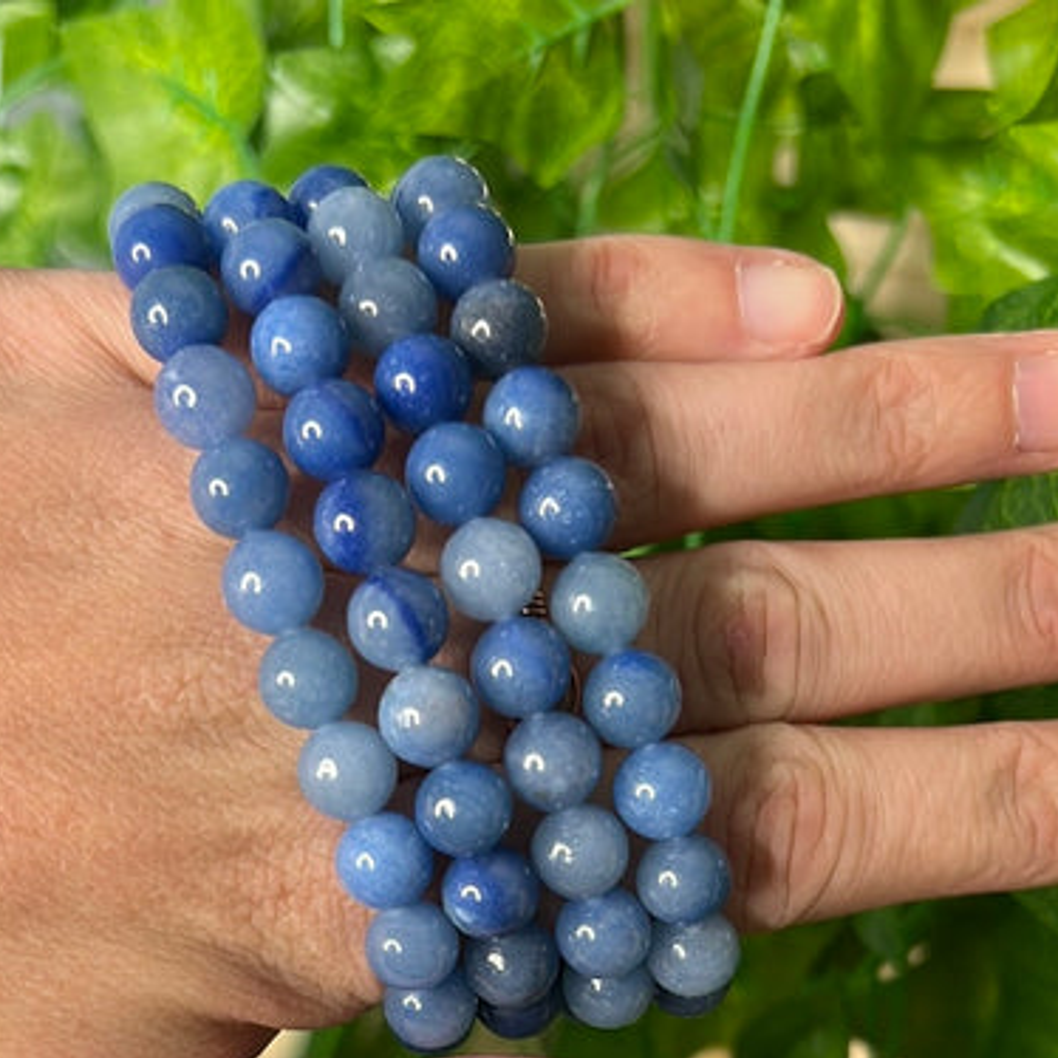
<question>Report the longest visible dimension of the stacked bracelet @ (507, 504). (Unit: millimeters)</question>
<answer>75 mm</answer>
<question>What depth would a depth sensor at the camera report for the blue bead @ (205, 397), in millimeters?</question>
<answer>224 mm</answer>
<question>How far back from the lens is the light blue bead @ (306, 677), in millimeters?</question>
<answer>219 mm</answer>
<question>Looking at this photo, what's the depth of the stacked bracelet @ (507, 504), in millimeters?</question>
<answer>240 mm</answer>
